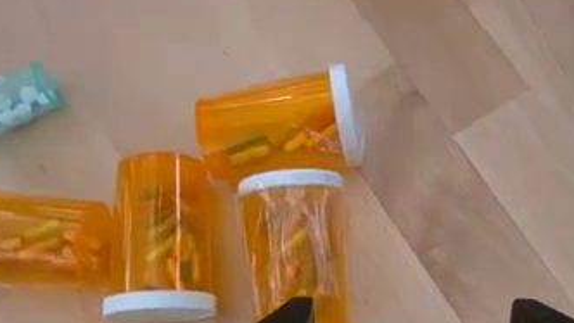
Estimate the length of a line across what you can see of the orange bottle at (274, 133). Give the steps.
True size ~ 6.7 cm
Edges: (201, 152), (353, 113)
Size in pixels = sqrt((353 - 201)**2 + (152 - 113)**2) = 157 px
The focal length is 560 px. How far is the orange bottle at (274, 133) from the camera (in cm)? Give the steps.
Depth = focal length * true size / size in pixels = 560 * 6.7 / 157 = 23.9 cm
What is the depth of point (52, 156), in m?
0.269
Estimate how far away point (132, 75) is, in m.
0.277
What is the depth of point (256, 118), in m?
0.236
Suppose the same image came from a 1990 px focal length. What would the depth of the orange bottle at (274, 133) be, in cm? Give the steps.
Depth = focal length * true size / size in pixels = 1990 * 6.7 / 157 = 84.9 cm
